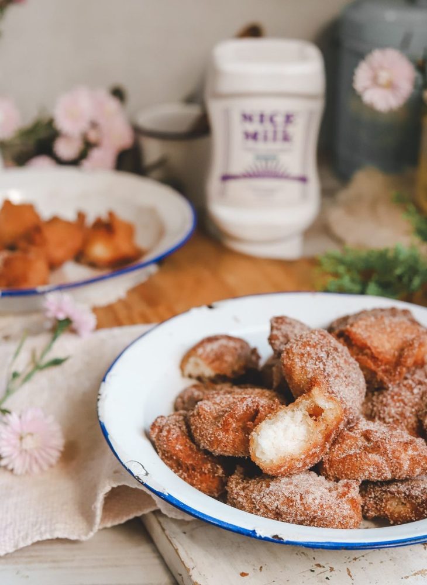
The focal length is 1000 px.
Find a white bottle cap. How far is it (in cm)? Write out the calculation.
Position in the image: (267, 68)
Opposite edges: (210, 66), (323, 68)
Size in the image = sqrt((323 - 210)**2 + (68 - 66)**2) = 113 px
True size ~ 8.0 cm
Distance from the camera = focal length * true size / size in the image = 1000 * 8.0 / 113 = 70.8 cm
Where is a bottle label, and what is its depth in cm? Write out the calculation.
Position in the image: (264, 149)
Opposite edges: (248, 204), (278, 99)
Size in the image = sqrt((278 - 248)**2 + (204 - 99)**2) = 109 px
True size ~ 8.0 cm
Distance from the camera = focal length * true size / size in the image = 1000 * 8.0 / 109 = 73.4 cm
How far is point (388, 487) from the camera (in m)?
0.489
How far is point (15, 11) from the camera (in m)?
0.852
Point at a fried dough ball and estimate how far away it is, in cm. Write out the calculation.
Position in the image: (297, 499)
Opposite edges: (227, 489), (360, 507)
Size in the image = sqrt((360 - 227)**2 + (507 - 489)**2) = 134 px
True size ~ 6.4 cm
Distance from the camera = focal length * true size / size in the image = 1000 * 6.4 / 134 = 47.8 cm
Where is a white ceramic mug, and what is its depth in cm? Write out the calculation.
Position in the image: (175, 147)
Opposite edges: (158, 105), (200, 208)
Size in the image = sqrt((200 - 158)**2 + (208 - 105)**2) = 111 px
True size ~ 9.3 cm
Distance from the camera = focal length * true size / size in the image = 1000 * 9.3 / 111 = 83.8 cm
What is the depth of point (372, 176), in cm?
86.7
